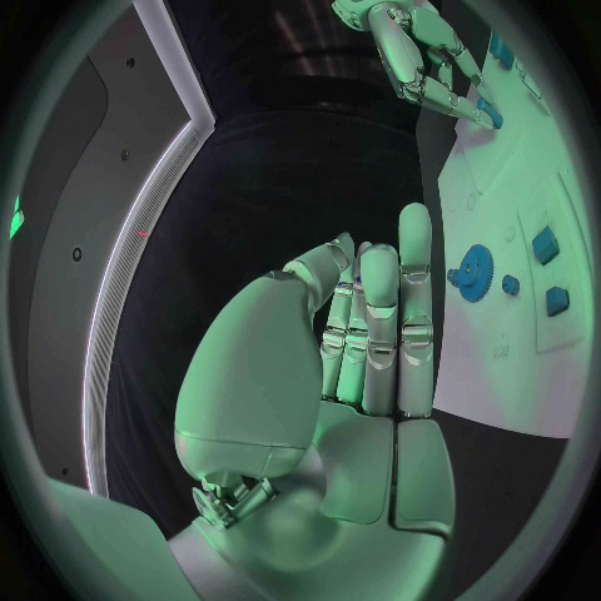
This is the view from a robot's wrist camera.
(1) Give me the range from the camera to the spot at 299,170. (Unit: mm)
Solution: 783 mm.
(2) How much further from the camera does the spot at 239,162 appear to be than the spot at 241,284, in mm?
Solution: 240 mm.
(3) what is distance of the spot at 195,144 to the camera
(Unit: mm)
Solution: 1146 mm.
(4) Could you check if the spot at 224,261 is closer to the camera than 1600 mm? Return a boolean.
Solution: True
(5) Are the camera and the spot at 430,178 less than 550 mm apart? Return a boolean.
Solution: True
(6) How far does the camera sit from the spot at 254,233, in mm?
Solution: 748 mm.
